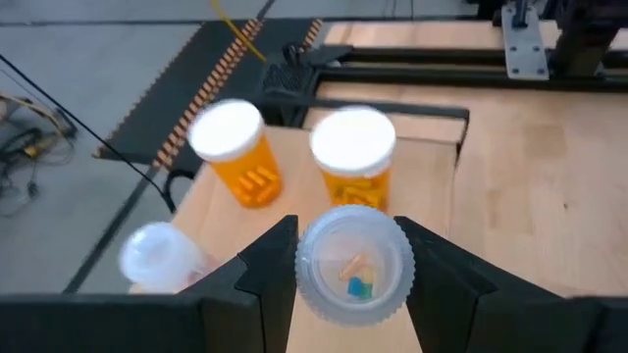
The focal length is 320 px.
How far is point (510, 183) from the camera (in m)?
0.366
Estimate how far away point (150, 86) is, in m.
2.113
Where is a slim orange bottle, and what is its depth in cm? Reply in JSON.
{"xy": [228, 138], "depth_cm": 18.3}
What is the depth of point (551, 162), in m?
0.373
